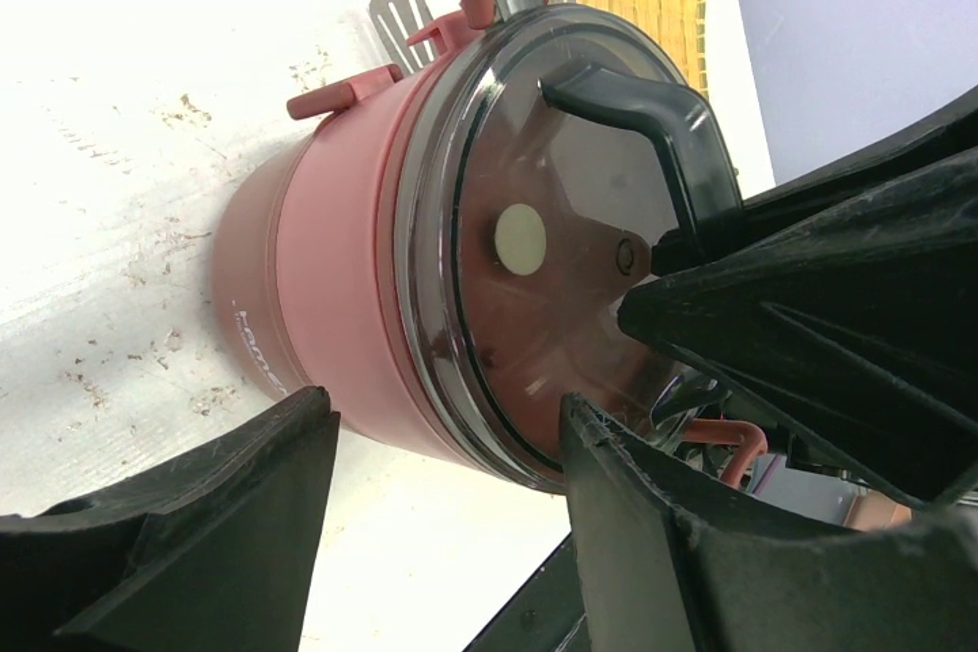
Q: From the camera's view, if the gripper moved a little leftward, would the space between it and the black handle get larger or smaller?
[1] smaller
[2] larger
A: 2
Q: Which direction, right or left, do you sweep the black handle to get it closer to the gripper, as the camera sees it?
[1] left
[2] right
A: 1
